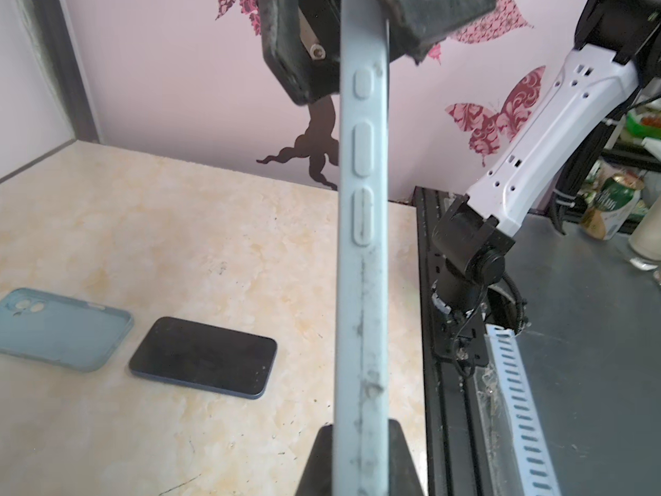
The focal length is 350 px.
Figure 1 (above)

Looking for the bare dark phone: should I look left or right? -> left
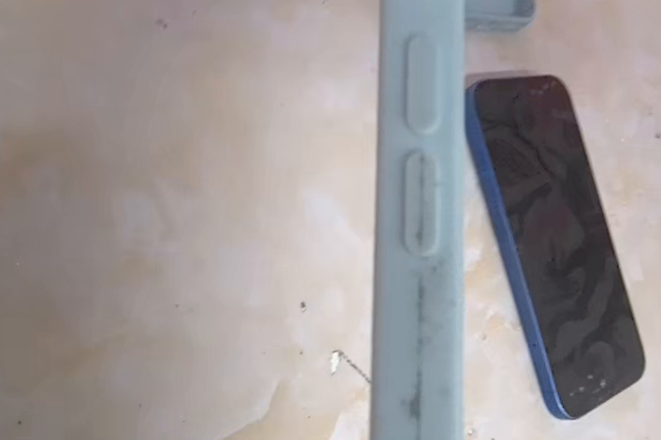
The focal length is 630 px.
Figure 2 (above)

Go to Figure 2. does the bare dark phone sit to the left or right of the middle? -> right
